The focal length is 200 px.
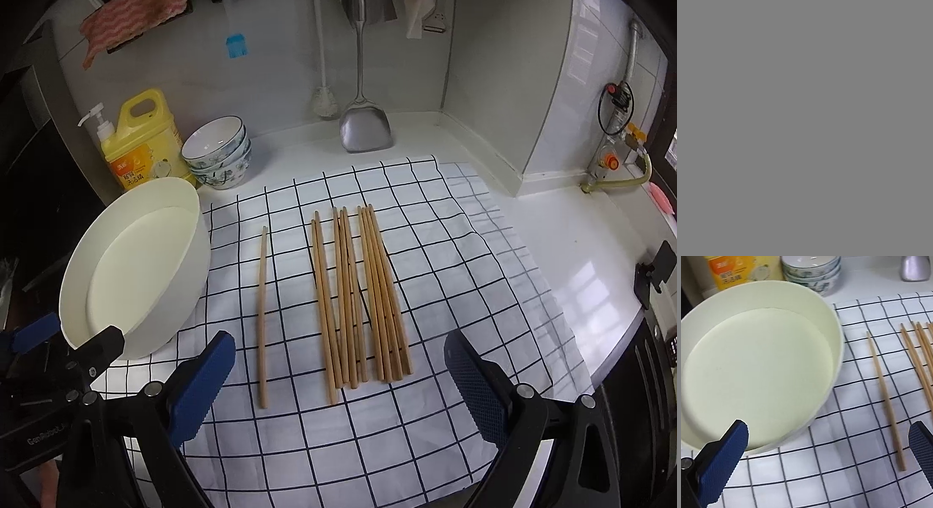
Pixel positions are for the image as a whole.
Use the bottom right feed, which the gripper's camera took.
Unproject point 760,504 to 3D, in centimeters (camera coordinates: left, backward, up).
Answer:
(6.5, -22.4, -16.1)

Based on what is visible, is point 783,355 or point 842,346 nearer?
point 842,346

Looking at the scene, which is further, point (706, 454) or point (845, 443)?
point (845, 443)

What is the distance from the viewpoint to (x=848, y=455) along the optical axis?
0.25 meters

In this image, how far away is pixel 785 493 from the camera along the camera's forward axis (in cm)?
22.9

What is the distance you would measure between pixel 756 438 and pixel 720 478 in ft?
0.57

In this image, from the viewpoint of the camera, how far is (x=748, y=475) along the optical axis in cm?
24.4

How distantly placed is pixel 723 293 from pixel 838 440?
0.31 meters

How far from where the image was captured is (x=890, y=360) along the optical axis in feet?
1.01

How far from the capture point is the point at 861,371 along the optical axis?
0.30 metres

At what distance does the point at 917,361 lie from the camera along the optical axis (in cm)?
29.7

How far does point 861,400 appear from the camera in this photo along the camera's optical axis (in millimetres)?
281

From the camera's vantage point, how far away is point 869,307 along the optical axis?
0.36 metres

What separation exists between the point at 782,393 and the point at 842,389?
86 mm

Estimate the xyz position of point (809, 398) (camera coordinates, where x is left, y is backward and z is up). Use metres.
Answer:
(-0.003, -0.267, -0.022)

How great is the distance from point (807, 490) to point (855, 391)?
0.16 metres
